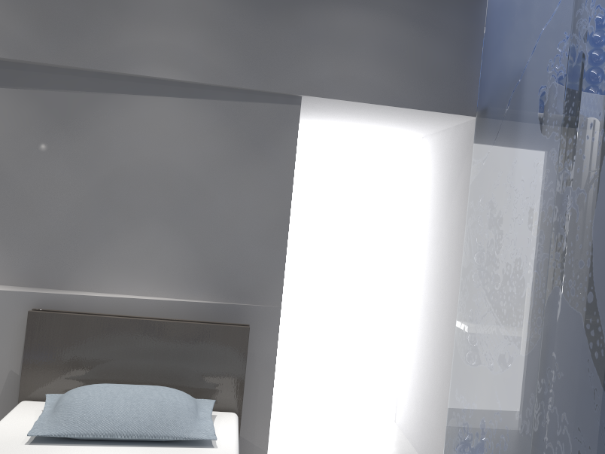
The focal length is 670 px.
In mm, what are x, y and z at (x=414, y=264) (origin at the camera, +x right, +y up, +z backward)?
(765, -257, -4550)

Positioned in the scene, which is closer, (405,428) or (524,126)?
(524,126)

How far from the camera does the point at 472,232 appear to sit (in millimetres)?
3438

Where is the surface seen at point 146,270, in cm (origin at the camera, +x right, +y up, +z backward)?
(-79, -22, -341)

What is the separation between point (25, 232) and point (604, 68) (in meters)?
2.70

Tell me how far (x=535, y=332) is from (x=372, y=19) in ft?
5.92

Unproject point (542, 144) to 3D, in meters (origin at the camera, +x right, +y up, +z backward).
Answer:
(0.99, 0.34, -2.71)

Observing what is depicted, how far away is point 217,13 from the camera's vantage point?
3354 mm

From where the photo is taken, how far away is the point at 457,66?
3.53 m

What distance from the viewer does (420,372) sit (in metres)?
4.19

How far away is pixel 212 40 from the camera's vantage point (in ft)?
11.0

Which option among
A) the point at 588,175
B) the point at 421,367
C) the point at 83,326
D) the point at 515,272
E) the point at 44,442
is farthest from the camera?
the point at 421,367

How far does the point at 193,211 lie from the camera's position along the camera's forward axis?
342 cm

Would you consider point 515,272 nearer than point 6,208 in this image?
Yes

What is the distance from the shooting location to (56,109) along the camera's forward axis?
3.34 metres

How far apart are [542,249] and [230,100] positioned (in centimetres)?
171

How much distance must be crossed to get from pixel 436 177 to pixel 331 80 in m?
1.13

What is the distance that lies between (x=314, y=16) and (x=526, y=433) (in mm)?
2214

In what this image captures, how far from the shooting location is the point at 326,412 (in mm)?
4768

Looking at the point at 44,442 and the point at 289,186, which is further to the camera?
the point at 289,186

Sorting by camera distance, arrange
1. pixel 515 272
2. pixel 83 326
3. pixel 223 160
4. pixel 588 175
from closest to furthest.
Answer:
1. pixel 588 175
2. pixel 515 272
3. pixel 83 326
4. pixel 223 160

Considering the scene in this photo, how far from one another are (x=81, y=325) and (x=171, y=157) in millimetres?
924

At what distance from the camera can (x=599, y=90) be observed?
89.2 inches
